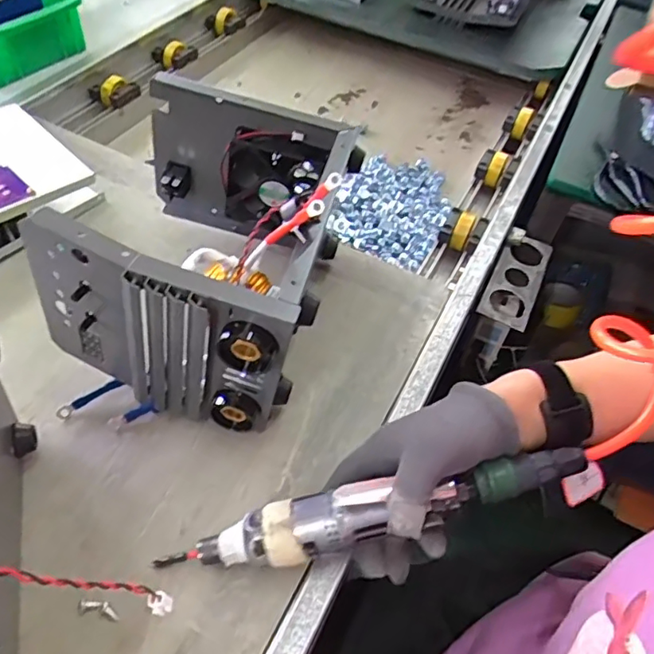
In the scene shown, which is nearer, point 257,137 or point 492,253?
point 257,137

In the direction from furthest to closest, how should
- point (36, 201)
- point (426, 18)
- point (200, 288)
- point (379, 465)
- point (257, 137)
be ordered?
point (426, 18), point (36, 201), point (257, 137), point (379, 465), point (200, 288)

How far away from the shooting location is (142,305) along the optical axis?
0.35 m

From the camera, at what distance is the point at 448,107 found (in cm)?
85.2

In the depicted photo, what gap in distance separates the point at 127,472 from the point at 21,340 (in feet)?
0.56

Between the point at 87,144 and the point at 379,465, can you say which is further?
the point at 87,144

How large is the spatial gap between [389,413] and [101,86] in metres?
0.65

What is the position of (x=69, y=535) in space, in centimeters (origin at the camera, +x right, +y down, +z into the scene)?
(-18.5, 15.0, 39.9)

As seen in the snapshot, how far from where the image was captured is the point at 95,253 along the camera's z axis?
0.34m

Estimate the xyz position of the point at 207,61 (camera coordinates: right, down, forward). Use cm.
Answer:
(-20.2, -44.8, 93.5)

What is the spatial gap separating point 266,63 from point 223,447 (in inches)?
31.19

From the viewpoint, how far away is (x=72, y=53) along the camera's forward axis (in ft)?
2.62

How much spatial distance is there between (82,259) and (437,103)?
67.5 centimetres

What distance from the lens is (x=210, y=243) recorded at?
1.928 feet

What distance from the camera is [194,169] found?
1.778 feet

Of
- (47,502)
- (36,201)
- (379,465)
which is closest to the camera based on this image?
(379,465)

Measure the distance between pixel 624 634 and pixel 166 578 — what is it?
27.7 cm

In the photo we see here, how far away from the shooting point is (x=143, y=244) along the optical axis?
60.1 cm

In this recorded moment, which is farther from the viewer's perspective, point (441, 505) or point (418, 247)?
point (418, 247)

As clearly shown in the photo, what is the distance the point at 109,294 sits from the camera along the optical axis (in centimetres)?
36.5

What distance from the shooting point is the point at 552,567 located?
19.88 inches

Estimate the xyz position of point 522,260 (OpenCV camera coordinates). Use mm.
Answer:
(224, -76, 634)

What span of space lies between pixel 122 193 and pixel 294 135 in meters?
0.24
